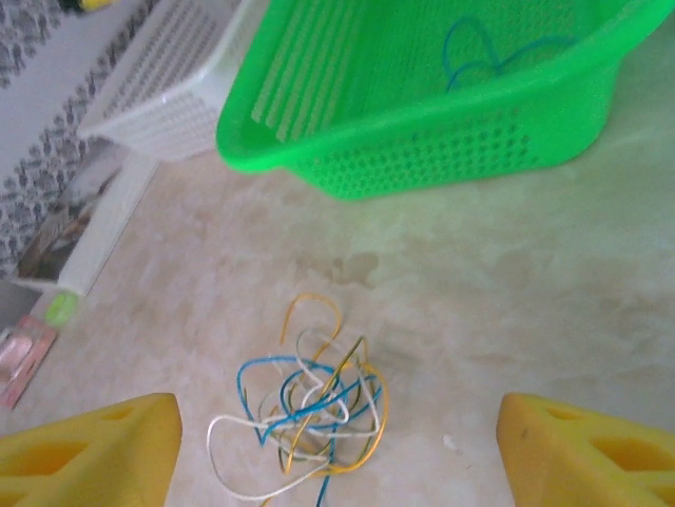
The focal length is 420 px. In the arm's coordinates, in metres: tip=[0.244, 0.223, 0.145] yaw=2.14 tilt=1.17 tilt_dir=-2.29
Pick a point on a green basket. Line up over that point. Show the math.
Green basket: at (371, 97)
Spot straight below the gripper: (499, 484)
Error right in the image ≈ -0.037 m
Error up in the image ≈ 0.309 m
Image right, in the arm's axes = (cos(yaw), sin(yaw)) = (cos(2.14), sin(2.14)) = (-0.539, 0.842)
Image up, in the arm's axes = (-sin(yaw), cos(yaw)) = (-0.842, -0.539)
Move = error right × image right + error up × image up = -0.037 × (-0.539, 0.842) + 0.309 × (-0.842, -0.539) = (-0.240, -0.198) m
Goal = tip + move = (0.244, 0.223) + (-0.240, -0.198) = (0.004, 0.025) m
Length of the move = √((-0.240)² + (-0.198)²) = 0.311 m
Lined up already (within 0.02 m)? 0.311 ≥ 0.02, so no
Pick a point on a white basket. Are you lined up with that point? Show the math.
White basket: at (158, 106)
Spot straight below the gripper: (499, 484)
Error right in the image ≈ -0.208 m
Error up in the image ≈ 0.312 m
Image right, in the arm's axes = (cos(yaw), sin(yaw)) = (cos(2.14), sin(2.14)) = (-0.539, 0.842)
Image up, in the arm's axes = (-sin(yaw), cos(yaw)) = (-0.842, -0.539)
Move = error right × image right + error up × image up = -0.208 × (-0.539, 0.842) + 0.312 × (-0.842, -0.539) = (-0.151, -0.343) m
Goal = tip + move = (0.244, 0.223) + (-0.151, -0.343) = (0.093, -0.120) m
Length of the move = √((-0.151)² + (-0.343)²) = 0.375 m
Lined up (within 0.02 m)? 0.375 ≥ 0.02, so no
